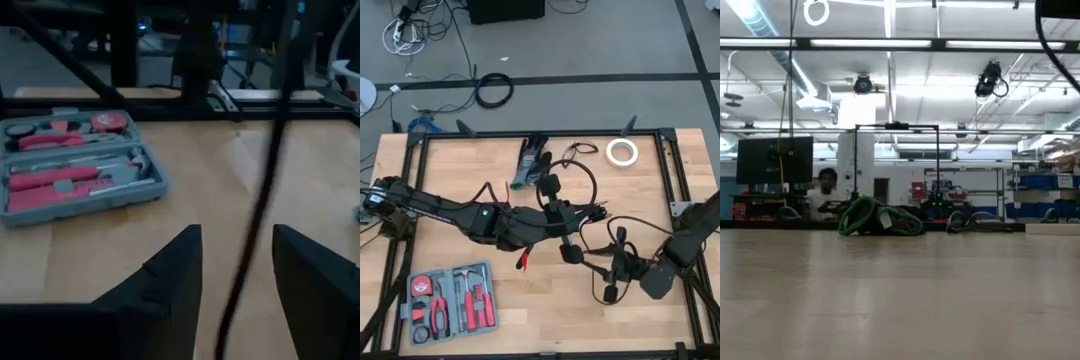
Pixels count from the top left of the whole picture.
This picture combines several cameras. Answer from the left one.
the grey tool case at 79,171 forward distance from tips along the tool axis:
12.4 inches
